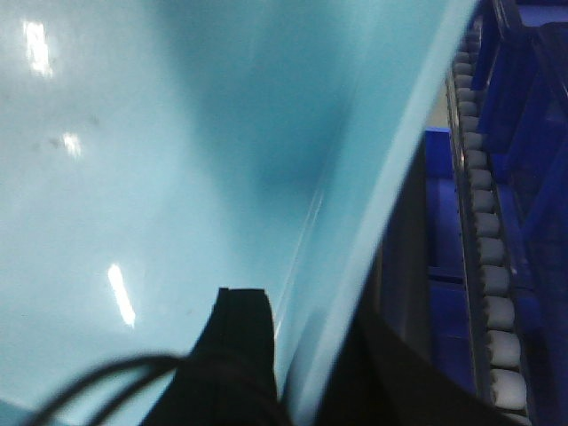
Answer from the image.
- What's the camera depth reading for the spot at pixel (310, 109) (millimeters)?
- The depth is 156 mm.
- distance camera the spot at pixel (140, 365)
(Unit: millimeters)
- The depth is 192 mm.
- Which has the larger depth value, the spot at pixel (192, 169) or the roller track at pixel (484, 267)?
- I think the roller track at pixel (484, 267).
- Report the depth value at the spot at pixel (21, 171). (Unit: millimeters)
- About 160 mm from the camera.
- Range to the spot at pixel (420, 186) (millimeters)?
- 451 mm, roughly.
